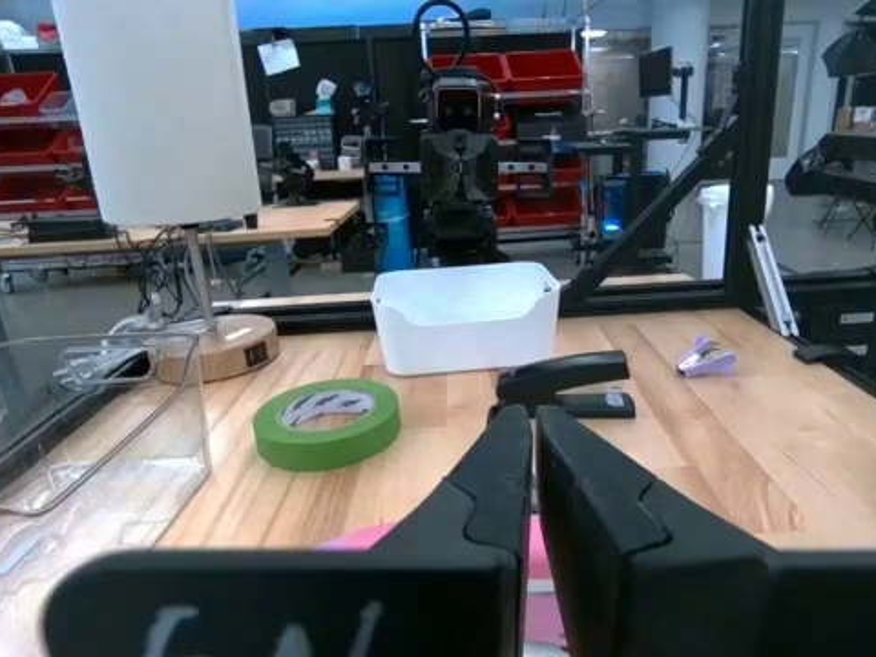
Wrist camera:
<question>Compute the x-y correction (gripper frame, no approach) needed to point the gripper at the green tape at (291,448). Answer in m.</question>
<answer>Left: 0.156 m, down: 0.180 m</answer>
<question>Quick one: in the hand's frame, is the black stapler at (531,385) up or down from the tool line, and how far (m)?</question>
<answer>Down: 0.165 m</answer>
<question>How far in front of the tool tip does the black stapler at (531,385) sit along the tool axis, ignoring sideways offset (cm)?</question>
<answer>About 37.9 cm</answer>
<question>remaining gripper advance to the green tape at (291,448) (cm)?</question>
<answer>About 29.7 cm</answer>
